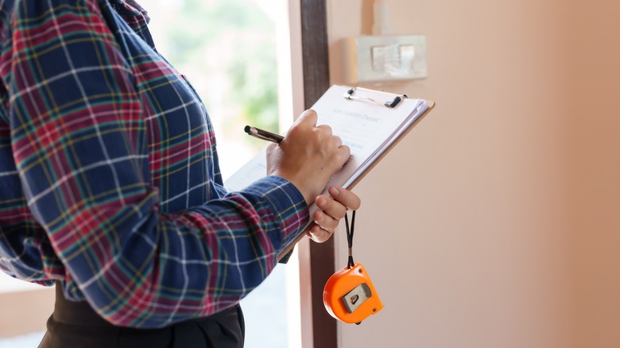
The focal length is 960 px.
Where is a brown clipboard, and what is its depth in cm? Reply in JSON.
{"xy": [371, 164], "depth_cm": 114.6}
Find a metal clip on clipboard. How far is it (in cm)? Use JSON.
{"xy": [372, 100], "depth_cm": 125.6}
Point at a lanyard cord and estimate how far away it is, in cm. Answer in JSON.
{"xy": [350, 237], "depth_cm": 131.1}
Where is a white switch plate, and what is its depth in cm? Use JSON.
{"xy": [385, 58], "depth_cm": 155.5}
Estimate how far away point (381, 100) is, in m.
1.244
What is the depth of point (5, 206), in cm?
98.2
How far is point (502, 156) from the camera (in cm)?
166.4
